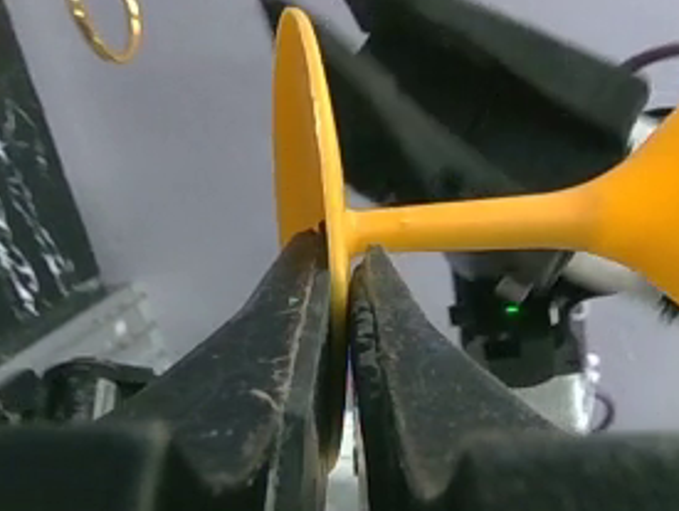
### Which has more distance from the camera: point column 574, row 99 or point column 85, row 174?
Point column 85, row 174.

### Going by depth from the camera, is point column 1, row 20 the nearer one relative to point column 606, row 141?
No.

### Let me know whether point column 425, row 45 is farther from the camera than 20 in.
No.

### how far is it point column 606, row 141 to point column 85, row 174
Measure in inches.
Roughly 25.4 in.

